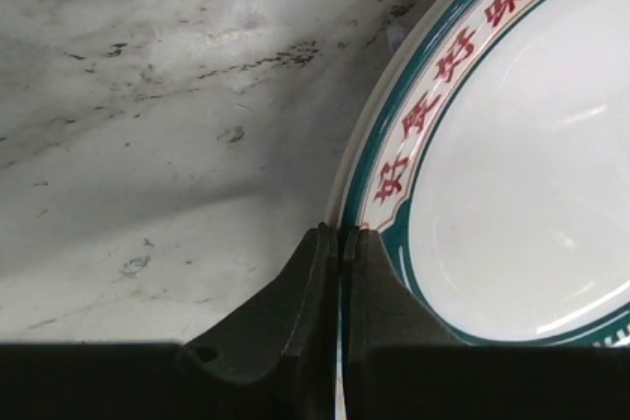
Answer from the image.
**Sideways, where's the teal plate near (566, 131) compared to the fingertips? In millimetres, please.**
69 millimetres right

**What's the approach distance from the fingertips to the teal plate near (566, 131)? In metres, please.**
0.050 metres

